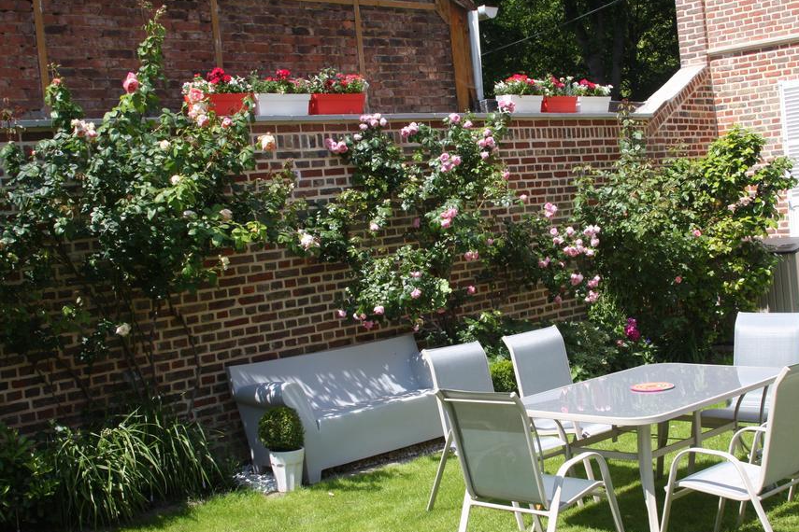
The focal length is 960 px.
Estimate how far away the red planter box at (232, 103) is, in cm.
717.2
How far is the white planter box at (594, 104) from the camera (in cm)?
957.8
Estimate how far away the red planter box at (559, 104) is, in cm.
921.9
